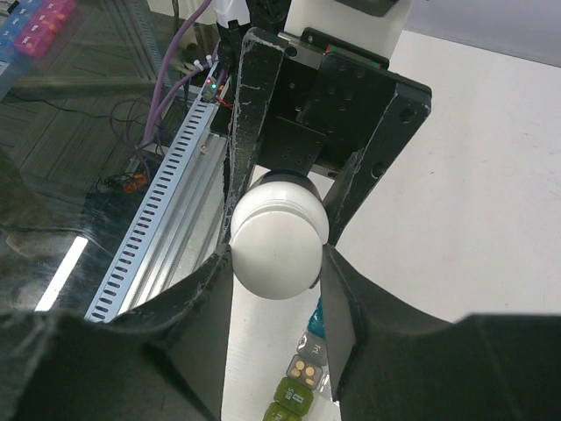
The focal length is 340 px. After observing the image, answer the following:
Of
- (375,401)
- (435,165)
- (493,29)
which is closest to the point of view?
(375,401)

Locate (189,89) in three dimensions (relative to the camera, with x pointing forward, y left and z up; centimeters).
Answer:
(58.6, 15.9, 21.2)

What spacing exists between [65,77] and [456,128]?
26.21 inches

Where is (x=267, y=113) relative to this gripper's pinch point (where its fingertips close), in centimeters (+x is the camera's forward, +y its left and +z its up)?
(6.4, 0.7, 8.0)

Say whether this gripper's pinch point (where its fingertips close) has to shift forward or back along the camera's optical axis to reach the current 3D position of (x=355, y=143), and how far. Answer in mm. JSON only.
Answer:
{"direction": "forward", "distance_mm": 62}

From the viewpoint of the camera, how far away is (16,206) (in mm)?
489

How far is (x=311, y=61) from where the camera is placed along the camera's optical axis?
18.5cm

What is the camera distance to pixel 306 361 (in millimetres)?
406

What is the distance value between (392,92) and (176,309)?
157 millimetres

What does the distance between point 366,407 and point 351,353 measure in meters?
0.011

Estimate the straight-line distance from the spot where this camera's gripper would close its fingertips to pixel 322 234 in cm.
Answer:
2.2

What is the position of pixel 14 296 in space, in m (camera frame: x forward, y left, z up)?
(0.443, 0.351, -0.109)

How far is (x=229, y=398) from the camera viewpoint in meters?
0.402

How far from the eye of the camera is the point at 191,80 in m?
0.598

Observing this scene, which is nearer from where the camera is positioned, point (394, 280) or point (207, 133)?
point (394, 280)

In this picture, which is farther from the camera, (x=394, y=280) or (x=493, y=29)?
(x=493, y=29)

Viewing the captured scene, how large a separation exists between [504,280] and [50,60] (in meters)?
0.827

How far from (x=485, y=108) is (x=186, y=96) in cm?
50.5

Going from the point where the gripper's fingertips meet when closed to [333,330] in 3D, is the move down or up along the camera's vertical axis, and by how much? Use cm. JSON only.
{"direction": "down", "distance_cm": 1.8}

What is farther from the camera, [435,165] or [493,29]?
[493,29]

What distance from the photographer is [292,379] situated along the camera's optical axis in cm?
39.2

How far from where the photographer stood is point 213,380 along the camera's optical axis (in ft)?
0.297

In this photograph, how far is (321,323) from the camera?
411mm

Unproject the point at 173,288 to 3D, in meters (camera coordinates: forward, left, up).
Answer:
(0.096, 0.031, -0.021)

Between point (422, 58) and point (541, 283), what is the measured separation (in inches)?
16.33

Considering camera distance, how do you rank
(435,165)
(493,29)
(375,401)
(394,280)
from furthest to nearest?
(493,29)
(435,165)
(394,280)
(375,401)

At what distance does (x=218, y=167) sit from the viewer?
51.9 centimetres
